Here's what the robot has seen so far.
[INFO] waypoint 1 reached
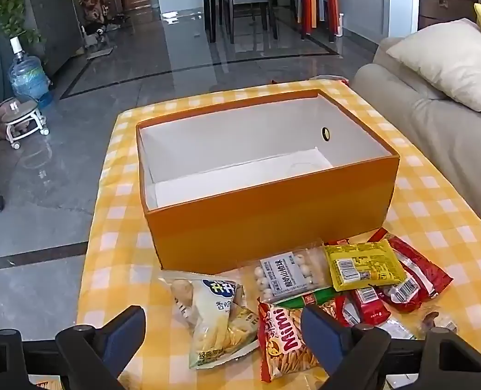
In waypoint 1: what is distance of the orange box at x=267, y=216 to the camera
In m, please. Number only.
0.368
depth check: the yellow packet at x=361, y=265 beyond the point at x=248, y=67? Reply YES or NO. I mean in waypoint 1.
NO.
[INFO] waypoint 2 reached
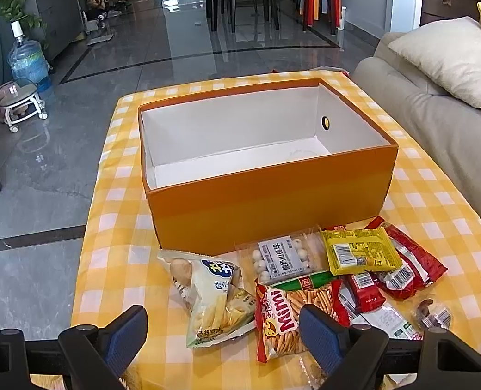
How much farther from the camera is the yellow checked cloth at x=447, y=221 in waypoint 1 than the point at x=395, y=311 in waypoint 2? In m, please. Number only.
0.111
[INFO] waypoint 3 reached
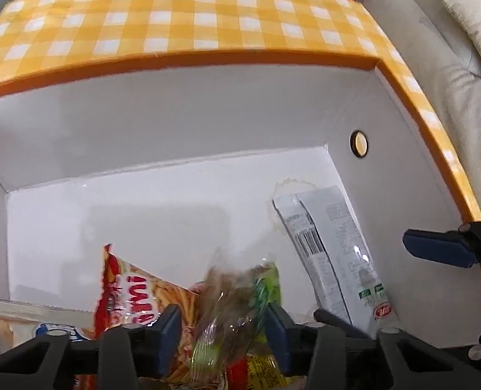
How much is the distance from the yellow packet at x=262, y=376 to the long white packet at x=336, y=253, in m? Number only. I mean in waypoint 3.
0.115
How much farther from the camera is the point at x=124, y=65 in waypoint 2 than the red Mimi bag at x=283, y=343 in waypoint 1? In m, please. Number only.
2.030
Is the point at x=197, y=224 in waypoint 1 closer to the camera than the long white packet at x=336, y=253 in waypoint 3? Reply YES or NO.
NO.
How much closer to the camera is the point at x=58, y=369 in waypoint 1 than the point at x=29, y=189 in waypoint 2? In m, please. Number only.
1.149
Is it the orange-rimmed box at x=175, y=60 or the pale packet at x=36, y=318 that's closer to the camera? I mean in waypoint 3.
pale packet
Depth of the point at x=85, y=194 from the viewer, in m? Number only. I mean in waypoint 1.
1.251
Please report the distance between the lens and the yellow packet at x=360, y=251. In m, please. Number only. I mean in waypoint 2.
0.356
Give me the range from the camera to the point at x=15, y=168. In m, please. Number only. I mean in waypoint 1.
1.510
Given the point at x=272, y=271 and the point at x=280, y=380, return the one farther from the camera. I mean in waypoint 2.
point at x=272, y=271
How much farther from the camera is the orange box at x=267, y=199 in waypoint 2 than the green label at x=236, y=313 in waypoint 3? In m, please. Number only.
0.237
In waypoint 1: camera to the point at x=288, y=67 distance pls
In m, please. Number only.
2.217
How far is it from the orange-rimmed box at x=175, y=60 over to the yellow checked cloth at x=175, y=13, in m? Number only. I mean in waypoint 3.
0.255
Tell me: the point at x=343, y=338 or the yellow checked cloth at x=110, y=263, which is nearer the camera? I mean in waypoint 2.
point at x=343, y=338
